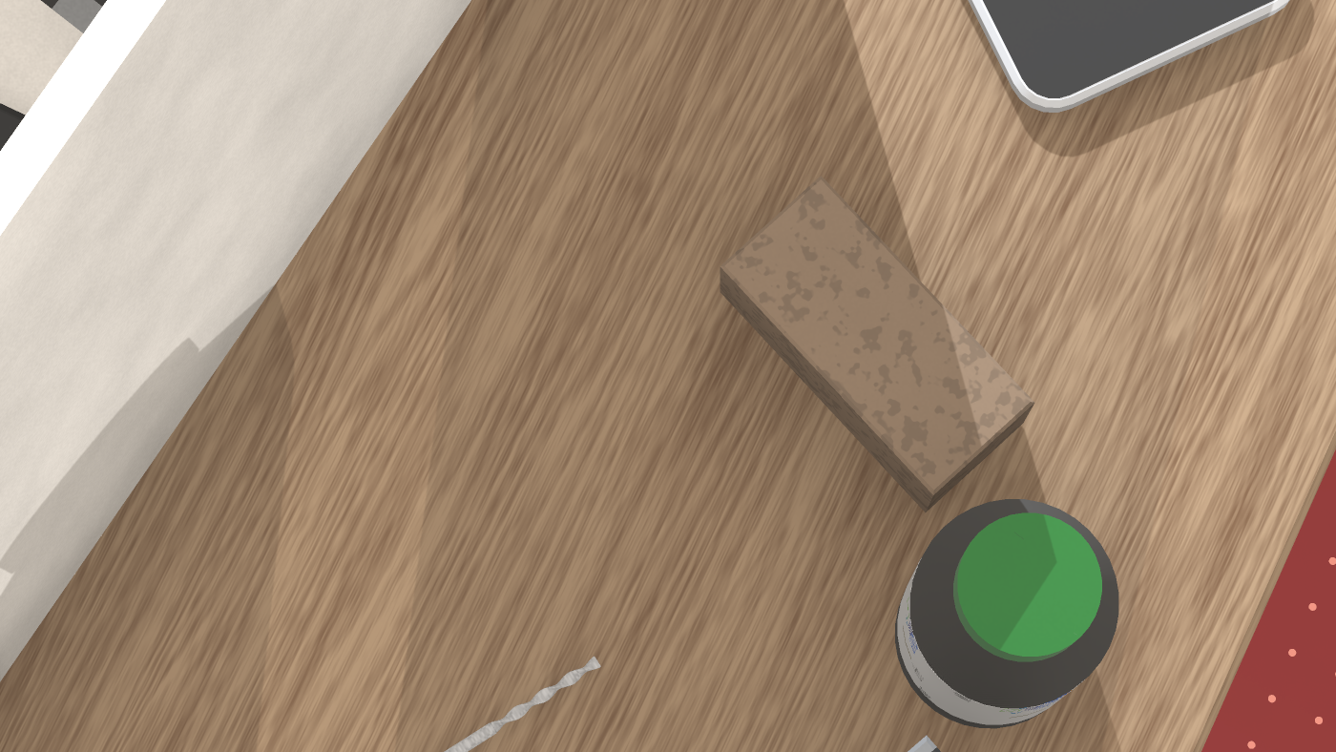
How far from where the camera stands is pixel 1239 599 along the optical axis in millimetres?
849

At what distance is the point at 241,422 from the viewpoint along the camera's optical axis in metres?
0.860

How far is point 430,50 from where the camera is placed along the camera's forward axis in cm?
86.8

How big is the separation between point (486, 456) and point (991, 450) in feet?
0.399

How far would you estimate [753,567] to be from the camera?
852 mm

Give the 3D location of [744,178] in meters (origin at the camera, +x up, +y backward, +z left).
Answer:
(0.048, -0.867, -0.019)

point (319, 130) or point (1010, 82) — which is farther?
point (1010, 82)

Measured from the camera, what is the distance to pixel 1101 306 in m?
0.861

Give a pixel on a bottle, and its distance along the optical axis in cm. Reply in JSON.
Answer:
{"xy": [1006, 613], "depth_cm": 73.3}

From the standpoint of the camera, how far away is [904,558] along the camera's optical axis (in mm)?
852

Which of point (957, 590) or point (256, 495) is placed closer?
point (957, 590)

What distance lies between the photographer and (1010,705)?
0.769 meters

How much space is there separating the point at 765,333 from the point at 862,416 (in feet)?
0.130

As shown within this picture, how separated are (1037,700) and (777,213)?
0.158 metres

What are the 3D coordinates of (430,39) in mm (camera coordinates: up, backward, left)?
(82, -861, 58)

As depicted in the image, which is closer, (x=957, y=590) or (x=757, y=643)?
(x=957, y=590)

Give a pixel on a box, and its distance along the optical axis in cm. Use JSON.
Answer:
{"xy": [873, 344], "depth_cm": 82.5}

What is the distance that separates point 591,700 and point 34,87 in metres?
0.204

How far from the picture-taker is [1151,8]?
2.836 feet
